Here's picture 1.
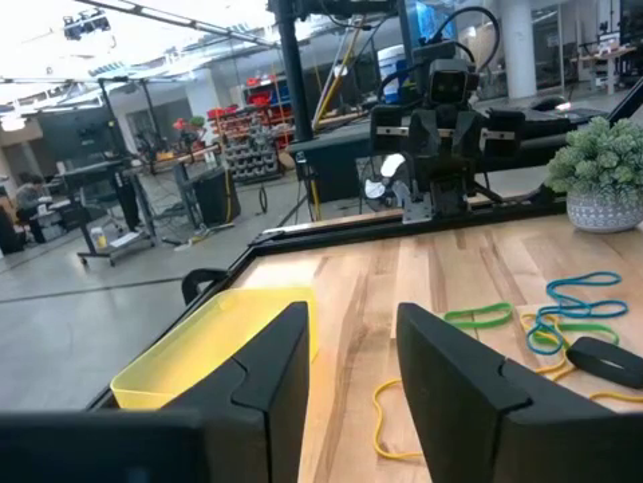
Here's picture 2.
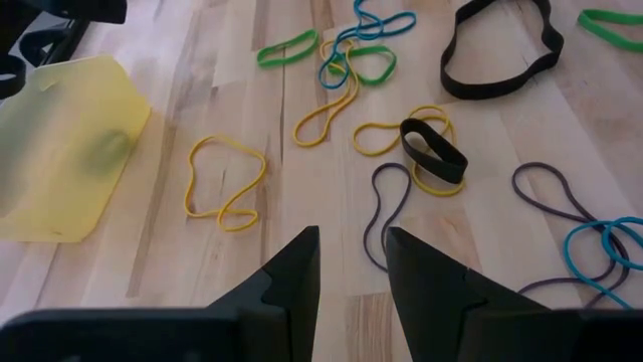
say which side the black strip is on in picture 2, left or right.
right
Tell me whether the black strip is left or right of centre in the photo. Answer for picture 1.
right
